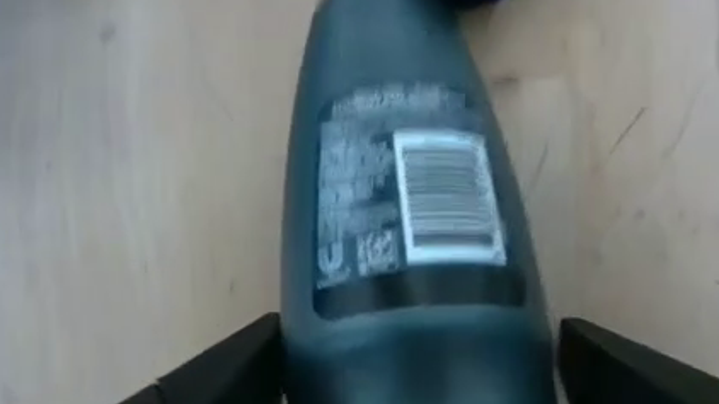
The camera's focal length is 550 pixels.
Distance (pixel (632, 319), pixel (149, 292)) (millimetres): 94
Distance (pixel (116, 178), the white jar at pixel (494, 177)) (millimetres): Not in this picture
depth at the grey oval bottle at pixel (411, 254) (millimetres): 73
